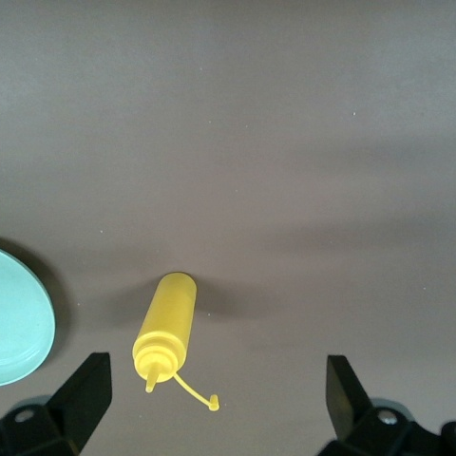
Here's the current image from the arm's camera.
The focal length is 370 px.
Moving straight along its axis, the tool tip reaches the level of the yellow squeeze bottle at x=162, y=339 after 15.5 centimetres.
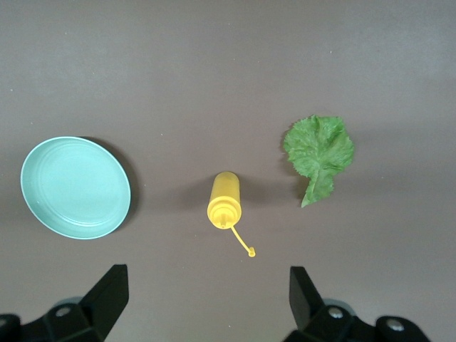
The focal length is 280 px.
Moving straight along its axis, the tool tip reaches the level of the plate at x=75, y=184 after 35.4 centimetres.
